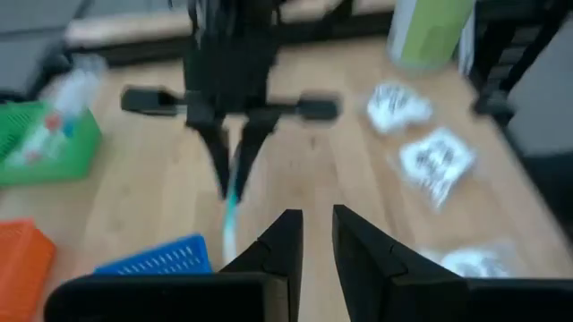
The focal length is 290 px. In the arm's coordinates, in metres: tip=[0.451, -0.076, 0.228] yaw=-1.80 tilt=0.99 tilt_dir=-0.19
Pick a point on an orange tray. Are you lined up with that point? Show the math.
Orange tray: pixel (27, 249)
Spot straight below the gripper: (314, 315)
Offset right in the image ≈ -0.297 m
Offset up in the image ≈ 0.057 m
Image right, in the arm's axes = (cos(yaw), sin(yaw)) = (cos(-1.80), sin(-1.80)) = (-0.227, -0.974)
Image up, in the arm's axes = (-sin(yaw), cos(yaw)) = (0.974, -0.227)
Move = offset right × image right + offset up × image up = -0.297 × (-0.227, -0.974) + 0.057 × (0.974, -0.227) = (0.123, 0.276) m
New position = tip + move = (0.451, -0.076) + (0.123, 0.276) = (0.574, 0.200) m
Distance to move = √(0.123² + 0.276²) = 0.302 m
Lined up (within 0.02 m)? 0.302 ≥ 0.02, so no
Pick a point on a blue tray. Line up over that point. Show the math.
Blue tray: pixel (180, 258)
Spot straight below the gripper: (314, 315)
Offset right in the image ≈ -0.135 m
Offset up in the image ≈ 0.049 m
Image right, in the arm's axes = (cos(yaw), sin(yaw)) = (cos(-1.80), sin(-1.80)) = (-0.227, -0.974)
Image up, in the arm's axes = (-sin(yaw), cos(yaw)) = (0.974, -0.227)
Move = offset right × image right + offset up × image up = -0.135 × (-0.227, -0.974) + 0.049 × (0.974, -0.227) = (0.078, 0.120) m
New position = tip + move = (0.451, -0.076) + (0.078, 0.120) = (0.529, 0.044) m
Distance to move = √(0.078² + 0.120²) = 0.143 m
Lined up before the move (within 0.02 m)? 0.143 ≥ 0.02, so no
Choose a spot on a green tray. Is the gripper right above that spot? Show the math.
Green tray: pixel (66, 168)
Spot straight below the gripper: (314, 315)
Offset right in the image ≈ -0.316 m
Offset up in the image ≈ 0.170 m
Image right, in the arm's axes = (cos(yaw), sin(yaw)) = (cos(-1.80), sin(-1.80)) = (-0.227, -0.974)
Image up, in the arm's axes = (-sin(yaw), cos(yaw)) = (0.974, -0.227)
Move = offset right × image right + offset up × image up = -0.316 × (-0.227, -0.974) + 0.170 × (0.974, -0.227) = (0.237, 0.269) m
New position = tip + move = (0.451, -0.076) + (0.237, 0.269) = (0.688, 0.193) m
Distance to move = √(0.237² + 0.269²) = 0.359 m
Lined up (within 0.02 m)? 0.359 ≥ 0.02, so no
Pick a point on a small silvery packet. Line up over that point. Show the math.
Small silvery packet: pixel (398, 108)
Spot straight below the gripper: (314, 315)
Offset right in the image ≈ 0.128 m
Offset up in the image ≈ 0.245 m
Image right, in the arm's axes = (cos(yaw), sin(yaw)) = (cos(-1.80), sin(-1.80)) = (-0.227, -0.974)
Image up, in the arm's axes = (-sin(yaw), cos(yaw)) = (0.974, -0.227)
Move = offset right × image right + offset up × image up = 0.128 × (-0.227, -0.974) + 0.245 × (0.974, -0.227) = (0.210, -0.180) m
New position = tip + move = (0.451, -0.076) + (0.210, -0.180) = (0.661, -0.256) m
Distance to move = √(0.210² + (-0.180)²) = 0.277 m
Lined up before the move (within 0.02 m)? 0.277 ≥ 0.02, so no
